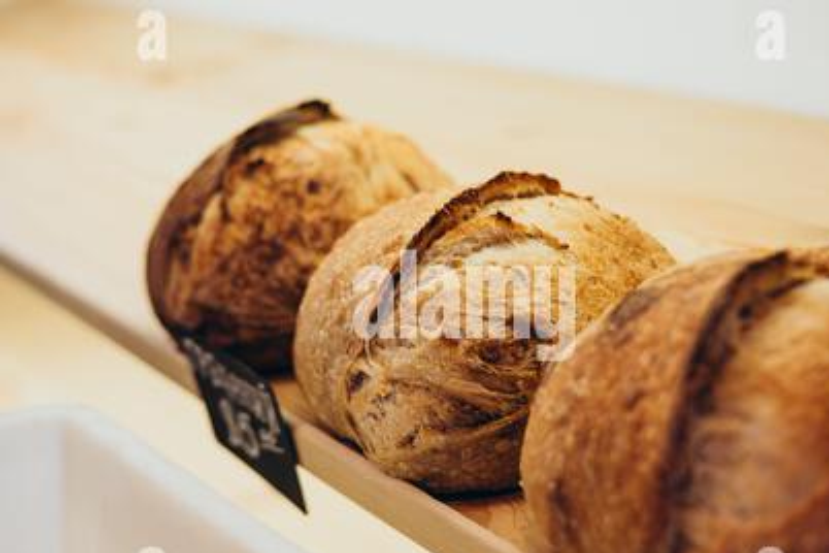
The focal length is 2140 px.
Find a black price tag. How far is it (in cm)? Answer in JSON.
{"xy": [246, 415], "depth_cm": 116.2}
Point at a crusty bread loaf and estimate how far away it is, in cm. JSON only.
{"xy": [462, 376], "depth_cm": 102.8}
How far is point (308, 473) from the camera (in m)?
1.16
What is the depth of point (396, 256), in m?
1.06
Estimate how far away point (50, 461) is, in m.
1.11
